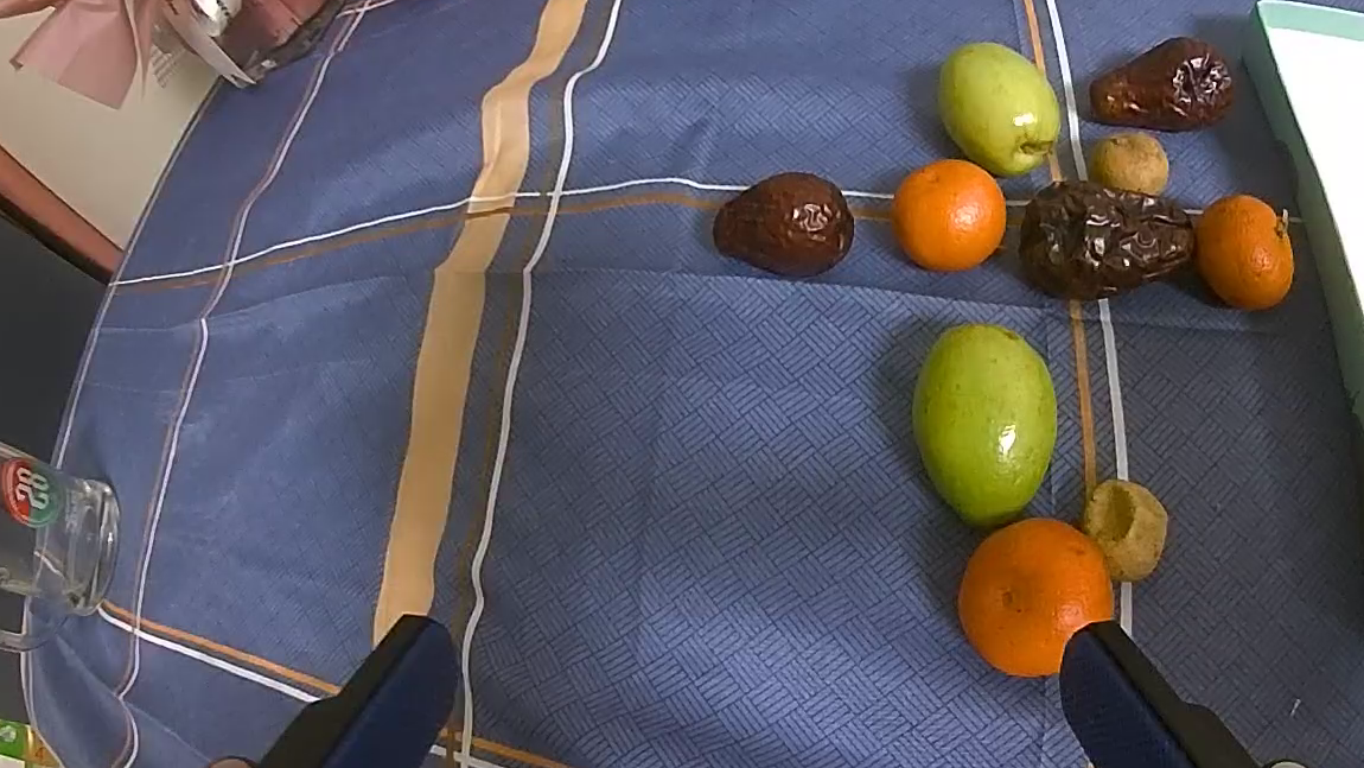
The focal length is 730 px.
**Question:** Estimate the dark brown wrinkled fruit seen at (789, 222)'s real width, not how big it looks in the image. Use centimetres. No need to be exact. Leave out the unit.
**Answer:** 4

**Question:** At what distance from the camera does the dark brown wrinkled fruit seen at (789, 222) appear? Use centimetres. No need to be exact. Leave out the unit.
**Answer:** 21

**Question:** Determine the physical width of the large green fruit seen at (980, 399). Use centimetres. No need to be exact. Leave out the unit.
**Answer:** 4

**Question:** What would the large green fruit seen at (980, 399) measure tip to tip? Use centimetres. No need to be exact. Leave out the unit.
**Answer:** 5

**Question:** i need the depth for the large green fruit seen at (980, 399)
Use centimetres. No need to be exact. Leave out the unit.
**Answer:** 17

